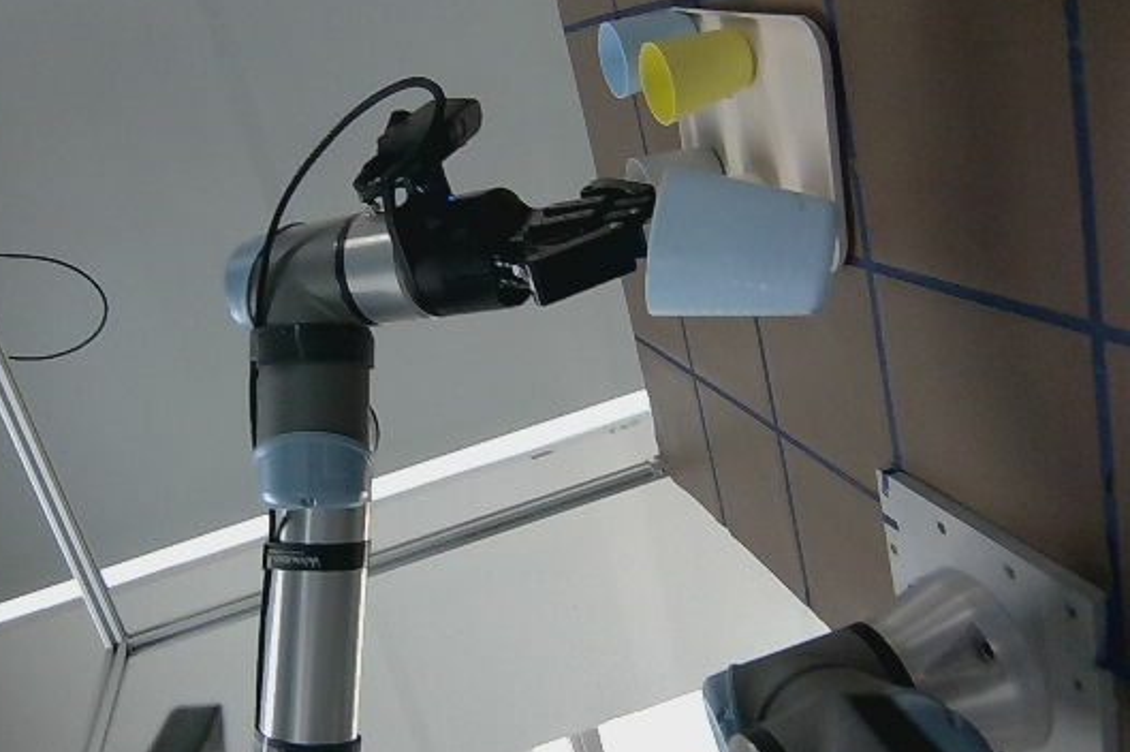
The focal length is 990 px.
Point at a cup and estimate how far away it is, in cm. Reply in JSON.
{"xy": [695, 71], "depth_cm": 89.1}
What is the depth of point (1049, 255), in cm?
60.7
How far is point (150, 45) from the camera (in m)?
1.982
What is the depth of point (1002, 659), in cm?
74.2
